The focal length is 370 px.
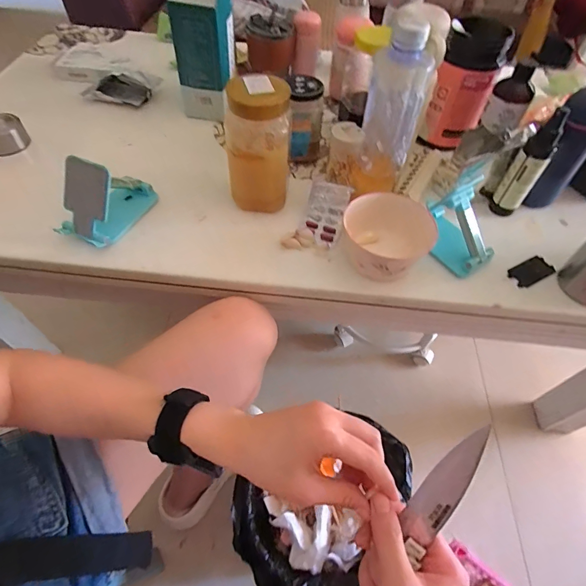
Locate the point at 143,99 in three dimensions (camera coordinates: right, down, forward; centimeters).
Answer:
(-27.2, -35.2, 67.6)

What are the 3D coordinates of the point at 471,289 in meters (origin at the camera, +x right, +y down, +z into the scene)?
(0.227, -0.005, 0.471)

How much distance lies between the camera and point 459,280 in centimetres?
47.8

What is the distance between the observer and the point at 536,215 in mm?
563

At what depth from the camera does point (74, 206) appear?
0.453 m

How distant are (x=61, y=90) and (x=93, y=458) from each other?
68.1cm

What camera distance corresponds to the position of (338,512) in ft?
1.715

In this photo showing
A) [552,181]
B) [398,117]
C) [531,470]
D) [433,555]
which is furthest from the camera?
[531,470]

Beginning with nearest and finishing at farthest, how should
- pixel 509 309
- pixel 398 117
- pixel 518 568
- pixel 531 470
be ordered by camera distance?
1. pixel 398 117
2. pixel 509 309
3. pixel 518 568
4. pixel 531 470

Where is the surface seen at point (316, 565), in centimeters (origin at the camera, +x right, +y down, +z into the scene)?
(3.0, 34.7, 47.2)

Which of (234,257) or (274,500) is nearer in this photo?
(234,257)

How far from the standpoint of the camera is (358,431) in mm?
284

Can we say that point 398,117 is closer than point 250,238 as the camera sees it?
Yes

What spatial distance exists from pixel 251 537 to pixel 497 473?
23.41 inches

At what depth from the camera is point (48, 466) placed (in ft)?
1.187

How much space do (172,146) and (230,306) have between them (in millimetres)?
342

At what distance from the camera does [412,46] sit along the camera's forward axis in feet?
1.206

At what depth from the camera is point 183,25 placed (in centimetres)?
55.4

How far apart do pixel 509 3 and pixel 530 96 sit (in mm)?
1888

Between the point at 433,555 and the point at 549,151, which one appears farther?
the point at 549,151

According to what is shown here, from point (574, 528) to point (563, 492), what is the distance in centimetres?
6.4

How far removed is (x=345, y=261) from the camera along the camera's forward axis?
1.580ft

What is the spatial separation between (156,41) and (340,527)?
3.302 feet
